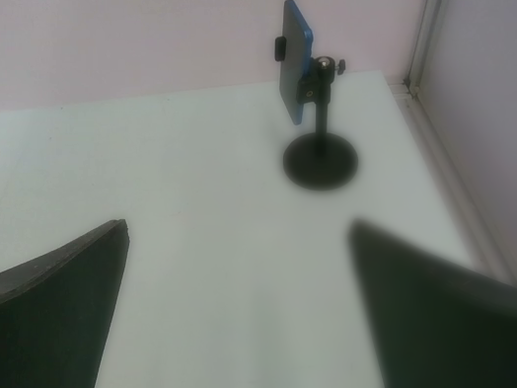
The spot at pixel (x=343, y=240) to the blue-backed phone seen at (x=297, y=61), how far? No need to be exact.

229 mm

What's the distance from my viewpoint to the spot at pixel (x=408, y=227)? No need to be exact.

502 mm

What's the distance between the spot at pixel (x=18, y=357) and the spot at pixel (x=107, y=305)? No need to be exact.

50 mm

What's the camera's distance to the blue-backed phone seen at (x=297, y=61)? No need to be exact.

426 mm

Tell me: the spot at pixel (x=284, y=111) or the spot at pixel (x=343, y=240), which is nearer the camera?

The spot at pixel (x=343, y=240)

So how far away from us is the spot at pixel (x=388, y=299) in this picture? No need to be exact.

113 mm

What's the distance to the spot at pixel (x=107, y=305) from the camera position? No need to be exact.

126 mm

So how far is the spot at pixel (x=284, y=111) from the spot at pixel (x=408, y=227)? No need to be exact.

291 mm

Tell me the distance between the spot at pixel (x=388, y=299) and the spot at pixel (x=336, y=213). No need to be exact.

419 mm

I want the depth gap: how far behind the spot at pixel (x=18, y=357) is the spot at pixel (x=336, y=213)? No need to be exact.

450 mm

